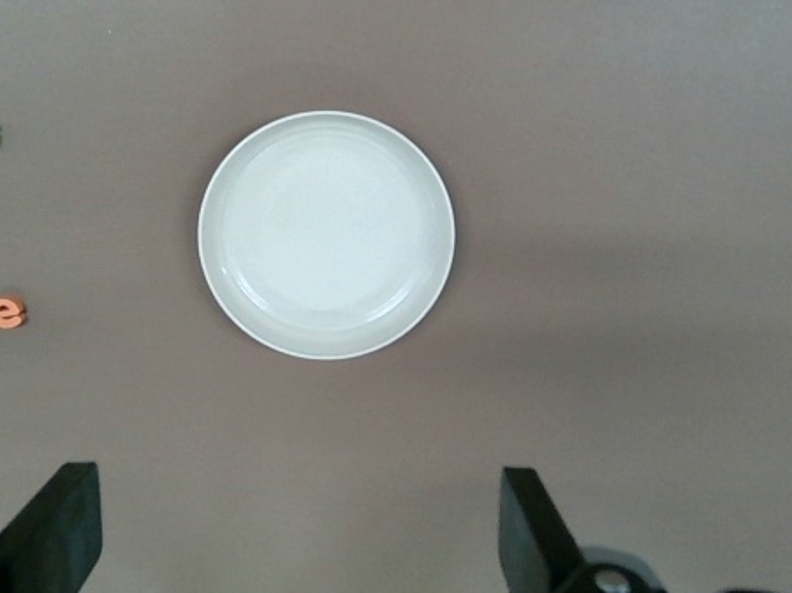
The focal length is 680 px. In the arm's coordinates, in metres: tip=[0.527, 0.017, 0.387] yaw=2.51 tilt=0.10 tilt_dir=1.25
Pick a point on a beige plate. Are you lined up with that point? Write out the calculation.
Beige plate: pixel (326, 233)
Where the gripper would land: (318, 210)
Gap right in the picture ≈ 0.006 m
Gap up in the picture ≈ -0.019 m
Picture right, in the arm's axes = (cos(yaw), sin(yaw)) = (cos(2.51), sin(2.51)) = (-0.807, 0.590)
Picture up, in the arm's axes = (-sin(yaw), cos(yaw)) = (-0.590, -0.807)
Move = gap right × picture right + gap up × picture up = 0.006 × (-0.807, 0.590) + (-0.019) × (-0.590, -0.807) = (0.006, 0.019) m
New position = tip + move = (0.527, 0.017) + (0.006, 0.019) = (0.533, 0.036) m
Length of the move = √(0.006² + 0.019²) = 0.01992 m
Lined up (within 0.02 m)? 0.01992 < 0.02, so yes
